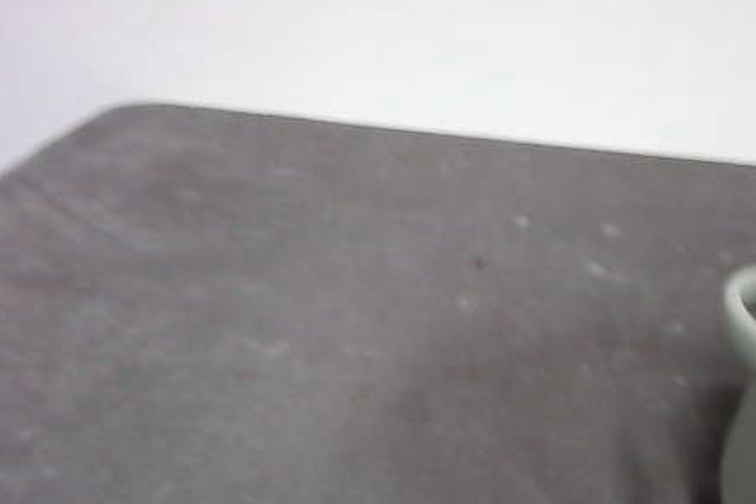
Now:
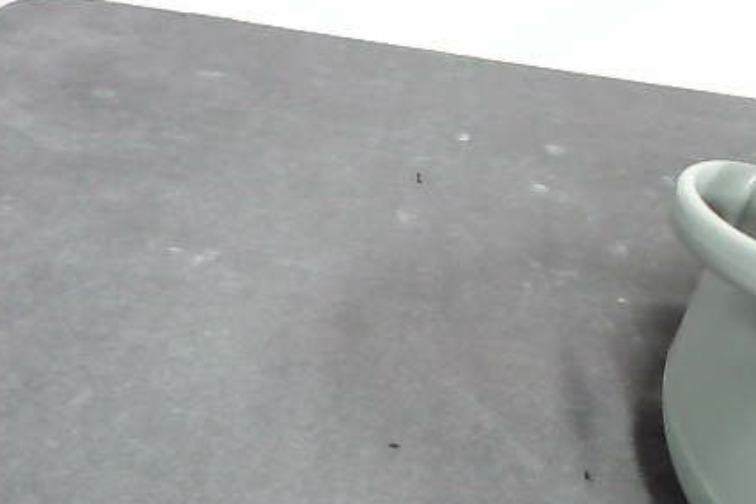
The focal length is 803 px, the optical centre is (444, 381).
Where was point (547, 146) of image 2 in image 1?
[605, 227]
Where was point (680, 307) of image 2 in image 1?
[738, 391]
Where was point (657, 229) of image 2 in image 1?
[716, 309]
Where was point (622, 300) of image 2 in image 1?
[679, 382]
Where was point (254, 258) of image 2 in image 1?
[323, 349]
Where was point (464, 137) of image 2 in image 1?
[522, 222]
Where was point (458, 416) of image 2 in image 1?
out of view
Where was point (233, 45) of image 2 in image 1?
[305, 142]
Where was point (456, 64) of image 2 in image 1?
[515, 150]
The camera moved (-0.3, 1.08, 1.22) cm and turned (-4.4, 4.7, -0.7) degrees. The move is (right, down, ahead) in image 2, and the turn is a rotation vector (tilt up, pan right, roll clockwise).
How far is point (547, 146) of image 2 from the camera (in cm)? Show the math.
Match in image 1: (605, 227)
Lens distortion: small
With the camera's turn undone = (605, 227) rotated by (4.4, -4.7, 0.7) degrees = (542, 166)
Disparity in y = 166 - 146 = 20 px
Pixels from centre = 166 - 381 = -215 px
Depth = (focal length * move down - pixels from centre * move ahead) / disparity = (803 * 1.08 - (-215) * 1.22) / 20 = (867.24 - (-262.3)) / 20 = 1129.54 / 20 = 56.5 cm
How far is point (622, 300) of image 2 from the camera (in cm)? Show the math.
Match in image 1: (679, 382)
Lens distortion: small
With the camera's turn undone = (679, 382) rotated by (4.4, -4.7, 0.7) degrees = (610, 323)
Disparity in y = 323 - 300 = 23 px
Pixels from centre = 323 - 381 = -58 px
Depth = (focal length * move down - pixels from centre * move ahead) / disparity = (803 * 1.08 - (-58) * 1.22) / 23 = (867.24 - (-70.76)) / 23 = 938 / 23 = 40.8 cm
